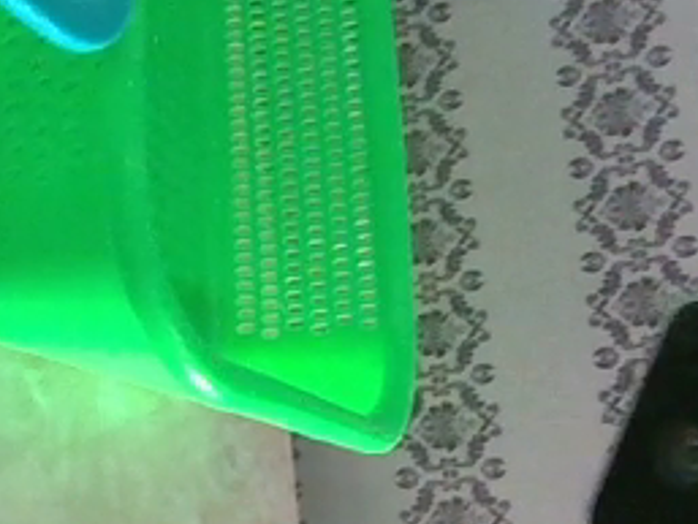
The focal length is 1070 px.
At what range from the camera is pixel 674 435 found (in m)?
0.14

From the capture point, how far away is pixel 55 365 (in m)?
0.41

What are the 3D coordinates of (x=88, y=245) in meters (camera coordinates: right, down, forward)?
(-0.073, -0.004, 0.306)

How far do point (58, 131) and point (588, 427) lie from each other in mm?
415

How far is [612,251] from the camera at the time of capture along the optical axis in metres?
0.65

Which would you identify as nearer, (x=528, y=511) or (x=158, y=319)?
(x=158, y=319)

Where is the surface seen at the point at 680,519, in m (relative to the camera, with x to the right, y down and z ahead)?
(0.044, 0.034, 0.137)

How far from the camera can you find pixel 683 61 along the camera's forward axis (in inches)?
25.76

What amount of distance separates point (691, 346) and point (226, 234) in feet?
1.37

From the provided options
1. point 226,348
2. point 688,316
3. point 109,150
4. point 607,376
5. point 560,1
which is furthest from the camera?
point 560,1

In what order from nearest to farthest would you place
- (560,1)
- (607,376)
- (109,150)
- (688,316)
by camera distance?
(688,316) < (109,150) < (607,376) < (560,1)

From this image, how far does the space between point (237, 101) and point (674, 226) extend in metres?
0.27

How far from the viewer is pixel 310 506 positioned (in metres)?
0.69

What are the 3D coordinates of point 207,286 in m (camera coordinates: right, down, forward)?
(-0.068, 0.013, 0.524)

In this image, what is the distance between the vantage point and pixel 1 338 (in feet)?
1.19

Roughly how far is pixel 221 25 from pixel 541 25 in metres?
0.22

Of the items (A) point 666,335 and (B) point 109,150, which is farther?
(B) point 109,150

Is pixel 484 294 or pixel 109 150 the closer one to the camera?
pixel 109 150

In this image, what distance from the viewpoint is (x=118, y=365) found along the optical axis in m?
0.36

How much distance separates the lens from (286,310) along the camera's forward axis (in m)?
0.53

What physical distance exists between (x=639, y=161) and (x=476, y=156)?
10.2 cm

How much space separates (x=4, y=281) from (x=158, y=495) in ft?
0.53

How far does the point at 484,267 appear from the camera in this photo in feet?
2.22
